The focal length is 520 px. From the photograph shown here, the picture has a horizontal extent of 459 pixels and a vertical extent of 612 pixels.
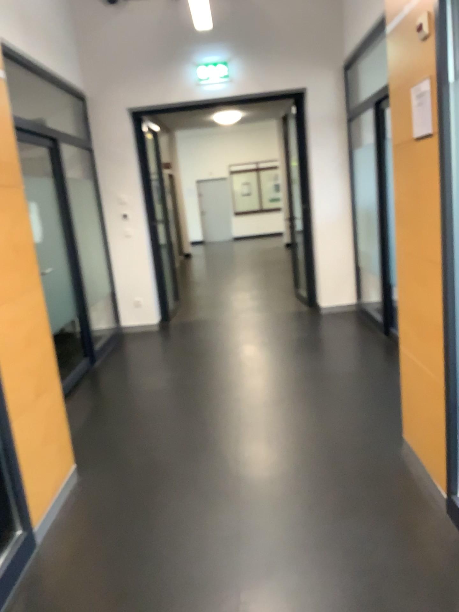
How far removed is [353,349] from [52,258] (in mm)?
2680

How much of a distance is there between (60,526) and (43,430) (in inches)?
17.6

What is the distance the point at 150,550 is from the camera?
219 cm

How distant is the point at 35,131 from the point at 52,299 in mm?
1482

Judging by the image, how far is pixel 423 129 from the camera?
2.03 meters

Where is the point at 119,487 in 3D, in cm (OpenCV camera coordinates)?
(-58, 95, 269)

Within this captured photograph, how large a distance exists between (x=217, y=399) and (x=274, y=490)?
127cm

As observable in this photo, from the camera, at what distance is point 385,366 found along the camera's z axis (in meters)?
4.00

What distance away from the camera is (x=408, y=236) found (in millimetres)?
2311

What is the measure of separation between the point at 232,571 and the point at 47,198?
3350 millimetres

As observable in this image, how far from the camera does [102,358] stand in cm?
491

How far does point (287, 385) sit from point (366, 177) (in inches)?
83.0

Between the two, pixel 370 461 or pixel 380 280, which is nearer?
pixel 370 461

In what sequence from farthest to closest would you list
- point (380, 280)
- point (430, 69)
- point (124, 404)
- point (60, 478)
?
point (380, 280) → point (124, 404) → point (60, 478) → point (430, 69)

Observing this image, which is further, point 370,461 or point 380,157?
point 380,157

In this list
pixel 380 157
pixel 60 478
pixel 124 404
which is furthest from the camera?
pixel 380 157

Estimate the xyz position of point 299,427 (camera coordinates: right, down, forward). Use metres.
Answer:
(0.42, 0.75, 3.15)

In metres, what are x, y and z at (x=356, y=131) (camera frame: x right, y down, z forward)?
(1.18, -1.62, 4.84)

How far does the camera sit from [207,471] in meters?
2.76

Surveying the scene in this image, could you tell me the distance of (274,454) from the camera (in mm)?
2863

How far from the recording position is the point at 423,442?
7.89 feet

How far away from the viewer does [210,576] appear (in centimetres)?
200

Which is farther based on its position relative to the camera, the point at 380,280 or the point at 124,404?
the point at 380,280
